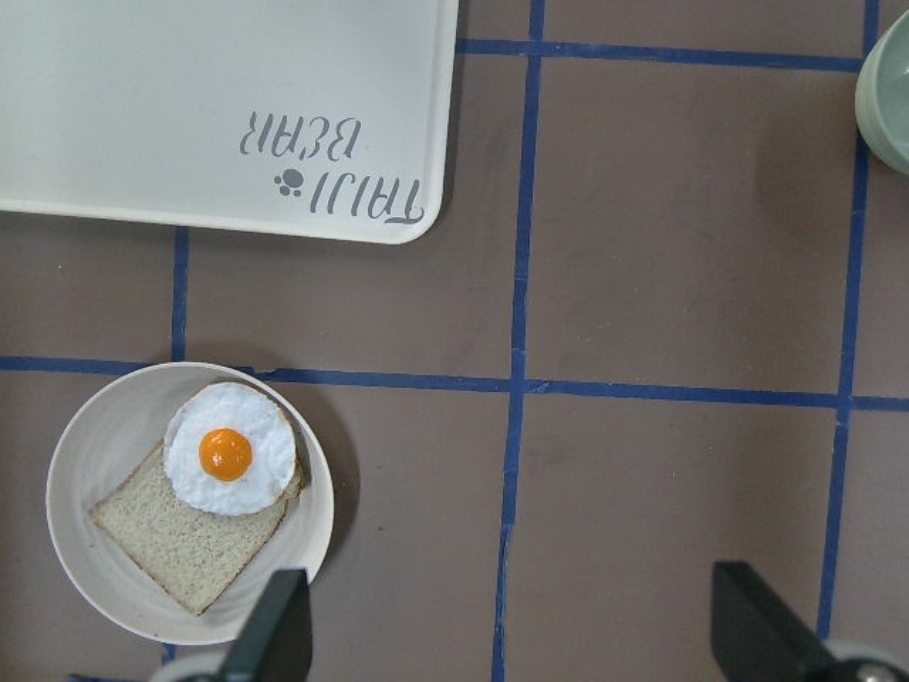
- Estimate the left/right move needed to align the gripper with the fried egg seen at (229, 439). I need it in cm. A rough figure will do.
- Estimate: 17 centimetres to the left.
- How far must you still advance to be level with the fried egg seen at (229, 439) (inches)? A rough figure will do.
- The fried egg seen at (229, 439): 11 inches.
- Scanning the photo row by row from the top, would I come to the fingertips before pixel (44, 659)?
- Yes.
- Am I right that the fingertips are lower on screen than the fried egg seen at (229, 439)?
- Yes.
